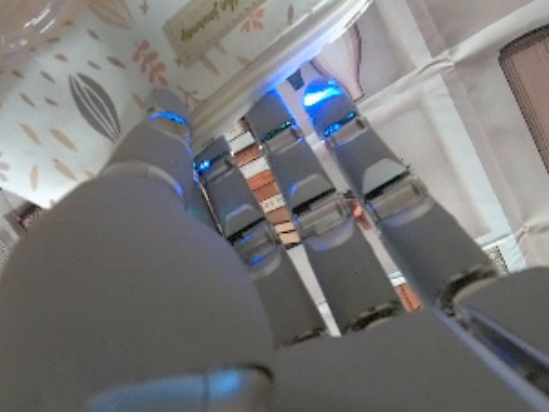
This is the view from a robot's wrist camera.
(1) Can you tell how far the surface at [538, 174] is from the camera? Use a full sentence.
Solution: The z-distance from the camera to the surface at [538, 174] is 516 mm.
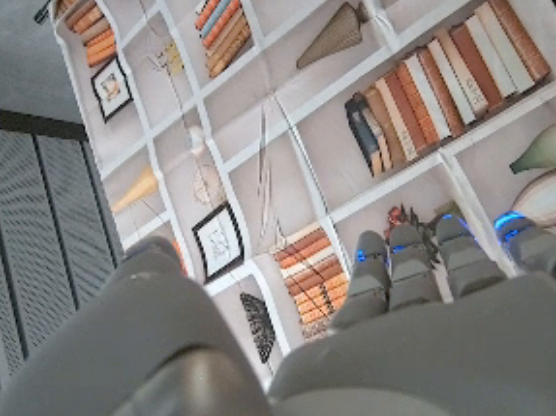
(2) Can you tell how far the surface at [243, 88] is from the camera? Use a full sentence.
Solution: The z-distance from the camera to the surface at [243, 88] is 765 mm.
